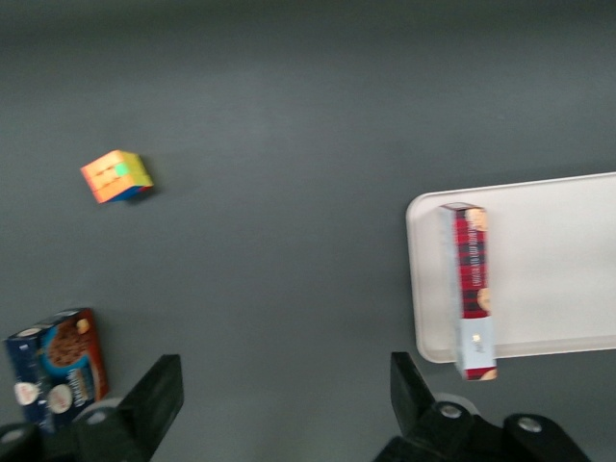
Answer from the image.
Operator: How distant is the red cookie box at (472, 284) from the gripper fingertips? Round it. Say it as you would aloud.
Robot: Thirty-eight centimetres
